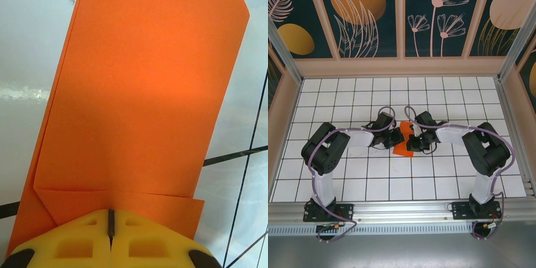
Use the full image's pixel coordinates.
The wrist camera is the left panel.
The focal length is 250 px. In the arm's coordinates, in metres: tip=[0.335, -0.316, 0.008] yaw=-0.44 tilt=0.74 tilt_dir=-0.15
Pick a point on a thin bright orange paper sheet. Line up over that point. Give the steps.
Thin bright orange paper sheet: at (140, 92)
Where the gripper would land: (107, 219)
Offset right in the image ≈ 0.014 m
Offset up in the image ≈ 0.048 m
Image right, in the arm's axes = (cos(yaw), sin(yaw)) = (cos(-0.44), sin(-0.44)) = (0.905, -0.426)
Image up, in the arm's axes = (-sin(yaw), cos(yaw)) = (0.426, 0.905)
Move = offset right × image right + offset up × image up = 0.014 × (0.905, -0.426) + 0.048 × (0.426, 0.905) = (0.033, 0.037) m
Target = tip + move = (0.335, -0.316) + (0.033, 0.037) = (0.368, -0.279) m
Length of the move = √(0.033² + 0.037²) = 0.050 m
Lined up before the move (within 0.02 m)? 0.050 ≥ 0.02, so no
